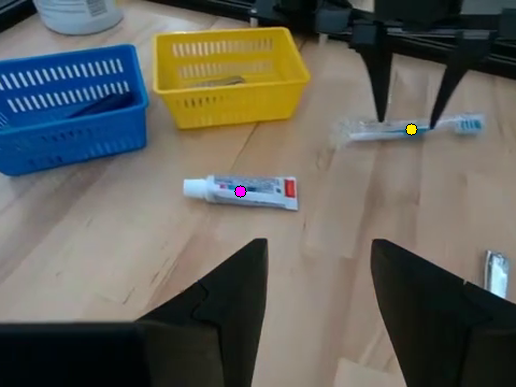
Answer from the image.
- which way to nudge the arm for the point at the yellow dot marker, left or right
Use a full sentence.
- To bring the tool in line with the point at the yellow dot marker, nudge it right.
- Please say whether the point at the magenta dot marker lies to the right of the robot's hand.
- No.
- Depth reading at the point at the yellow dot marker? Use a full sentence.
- The photo places the point at the yellow dot marker at a depth of 385 millimeters.
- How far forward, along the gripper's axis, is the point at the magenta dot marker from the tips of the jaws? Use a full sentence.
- Along the gripper's pointing direction, the point at the magenta dot marker lies ahead of the fingertips by 190 millimeters.
